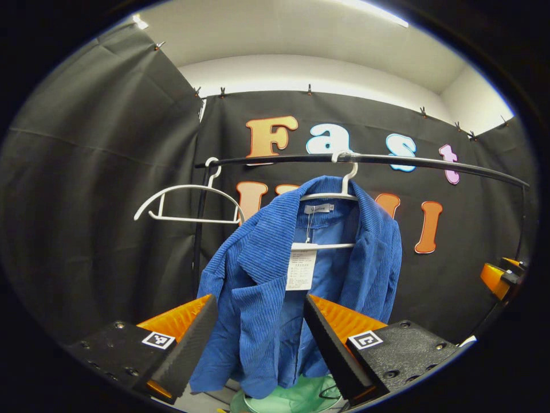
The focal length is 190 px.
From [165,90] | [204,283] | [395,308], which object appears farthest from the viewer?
[395,308]

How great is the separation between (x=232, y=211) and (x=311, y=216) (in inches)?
27.66

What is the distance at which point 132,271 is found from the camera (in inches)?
20.61

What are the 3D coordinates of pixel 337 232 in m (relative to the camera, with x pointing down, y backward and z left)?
(0.055, -0.327, -0.118)

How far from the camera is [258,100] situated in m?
0.97

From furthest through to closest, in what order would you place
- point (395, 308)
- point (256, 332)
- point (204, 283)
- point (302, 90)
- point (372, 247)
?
point (302, 90) > point (395, 308) > point (372, 247) > point (204, 283) > point (256, 332)

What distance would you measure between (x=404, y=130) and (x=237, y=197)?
107.9cm

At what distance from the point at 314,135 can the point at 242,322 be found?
952 mm

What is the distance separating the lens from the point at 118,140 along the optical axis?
41.4 centimetres

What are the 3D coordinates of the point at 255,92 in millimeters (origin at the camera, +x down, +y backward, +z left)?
(-856, -984, 112)

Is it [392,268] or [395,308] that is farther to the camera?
[395,308]

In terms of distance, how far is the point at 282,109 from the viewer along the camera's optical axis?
940 mm

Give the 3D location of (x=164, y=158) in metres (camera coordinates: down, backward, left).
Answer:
(-0.267, -0.732, 0.525)

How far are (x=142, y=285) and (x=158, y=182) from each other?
1.788ft

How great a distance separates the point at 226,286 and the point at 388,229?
341 mm

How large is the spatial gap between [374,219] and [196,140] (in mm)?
1082

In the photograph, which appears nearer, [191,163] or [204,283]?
[204,283]

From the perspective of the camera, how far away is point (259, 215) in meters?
0.26

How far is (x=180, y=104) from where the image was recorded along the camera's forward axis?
2.494 ft

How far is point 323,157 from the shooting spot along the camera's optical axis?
33.7 centimetres

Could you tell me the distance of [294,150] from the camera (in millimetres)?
894

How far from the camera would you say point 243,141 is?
3.111 ft
